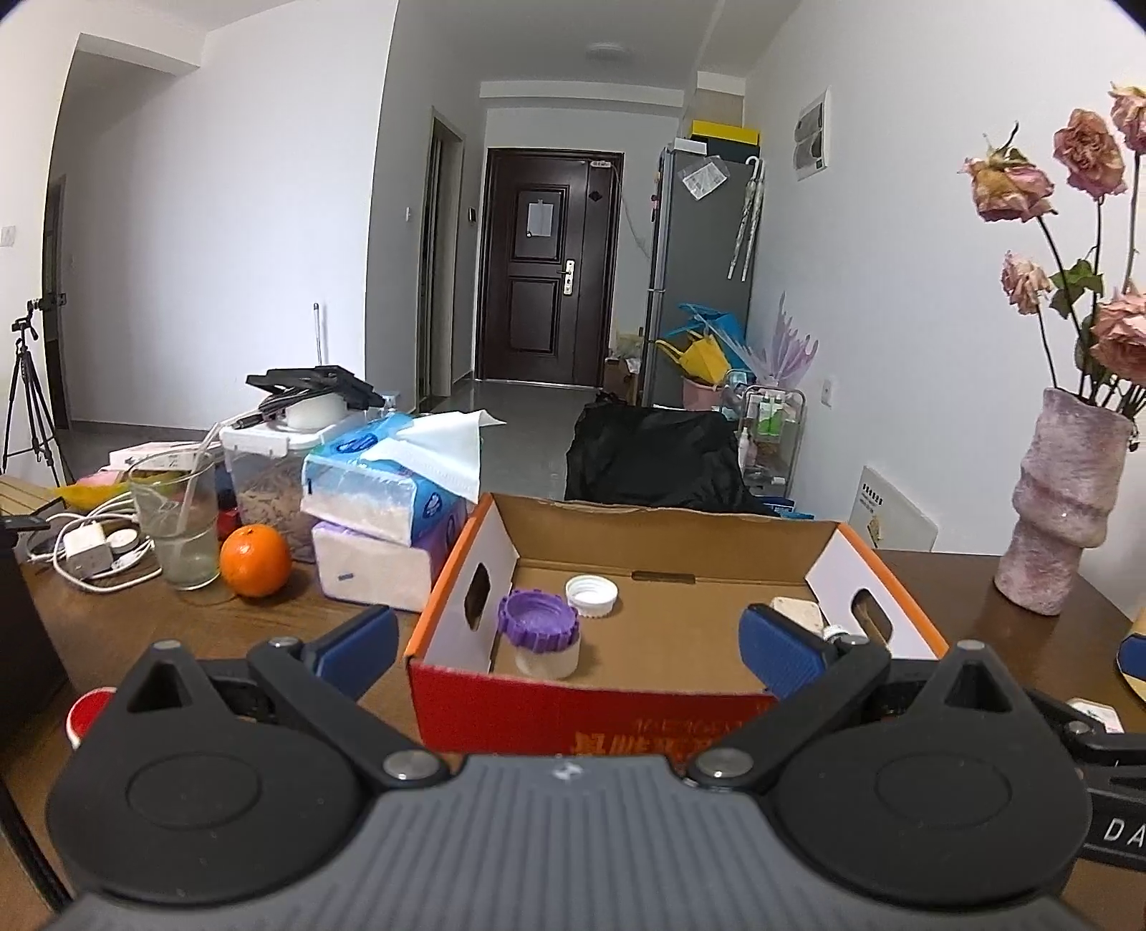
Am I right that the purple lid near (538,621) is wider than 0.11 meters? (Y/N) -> N
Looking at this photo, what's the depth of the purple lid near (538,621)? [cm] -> 34.7 centimeters
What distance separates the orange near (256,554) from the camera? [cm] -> 38.2 centimeters
